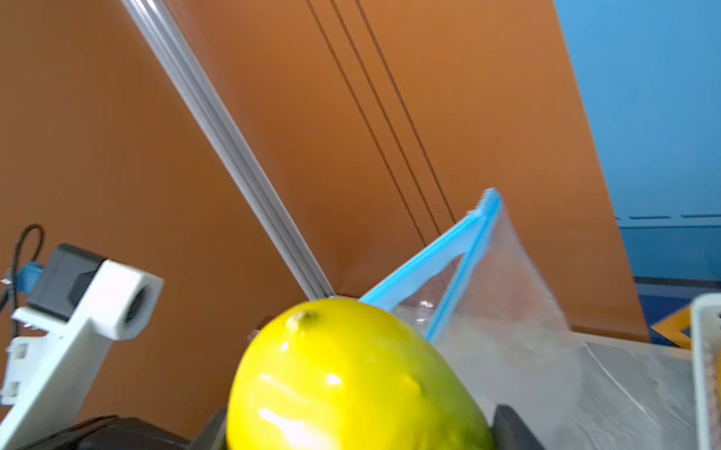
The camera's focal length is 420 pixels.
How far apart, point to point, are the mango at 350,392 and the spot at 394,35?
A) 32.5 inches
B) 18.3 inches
B
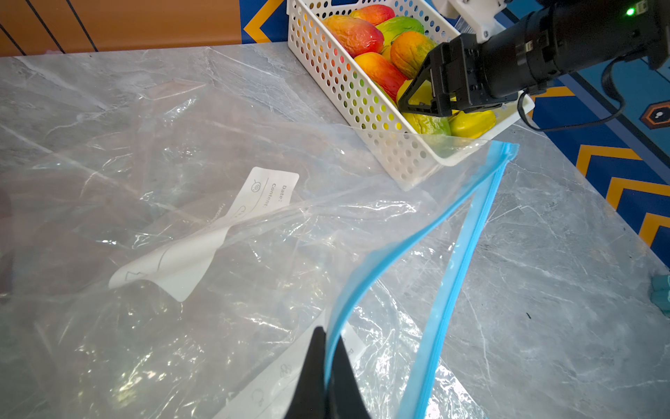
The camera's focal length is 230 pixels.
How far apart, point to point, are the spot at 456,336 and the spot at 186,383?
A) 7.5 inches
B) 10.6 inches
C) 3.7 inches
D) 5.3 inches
B
